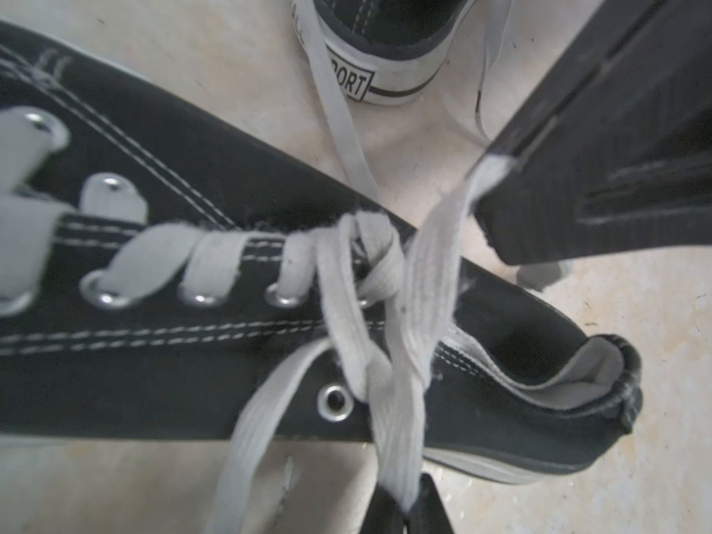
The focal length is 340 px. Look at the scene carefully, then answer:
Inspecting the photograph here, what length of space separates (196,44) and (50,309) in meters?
0.100

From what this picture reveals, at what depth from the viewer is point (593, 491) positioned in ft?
0.450

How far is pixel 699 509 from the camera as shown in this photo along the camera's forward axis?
15.7cm

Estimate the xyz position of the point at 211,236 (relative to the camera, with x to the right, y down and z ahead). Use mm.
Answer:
(-28, -5, 73)

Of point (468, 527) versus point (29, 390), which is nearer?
point (29, 390)

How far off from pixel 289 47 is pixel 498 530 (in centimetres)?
19.1

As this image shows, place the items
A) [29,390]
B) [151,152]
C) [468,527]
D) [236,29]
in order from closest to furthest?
[29,390], [151,152], [468,527], [236,29]

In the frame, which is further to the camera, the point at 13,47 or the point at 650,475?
the point at 650,475

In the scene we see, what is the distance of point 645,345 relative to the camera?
0.175 metres

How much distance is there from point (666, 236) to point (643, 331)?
0.556 ft

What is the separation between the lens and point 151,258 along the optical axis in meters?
0.072

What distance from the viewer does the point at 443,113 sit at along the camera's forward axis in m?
0.164

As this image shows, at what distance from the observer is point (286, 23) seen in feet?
0.482

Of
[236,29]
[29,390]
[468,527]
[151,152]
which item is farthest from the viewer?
[236,29]

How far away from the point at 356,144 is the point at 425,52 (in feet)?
0.132

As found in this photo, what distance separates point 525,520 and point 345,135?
159mm

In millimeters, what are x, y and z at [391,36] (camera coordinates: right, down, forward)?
(13, -72, 118)

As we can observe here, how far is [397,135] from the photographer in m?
0.151

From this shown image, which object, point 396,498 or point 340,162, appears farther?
point 340,162

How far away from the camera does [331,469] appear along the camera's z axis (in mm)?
106

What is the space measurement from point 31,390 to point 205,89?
9.8 cm

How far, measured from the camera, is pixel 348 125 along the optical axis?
143 millimetres

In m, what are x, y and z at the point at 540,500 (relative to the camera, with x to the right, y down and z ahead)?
(0.075, 0.088, 0.127)
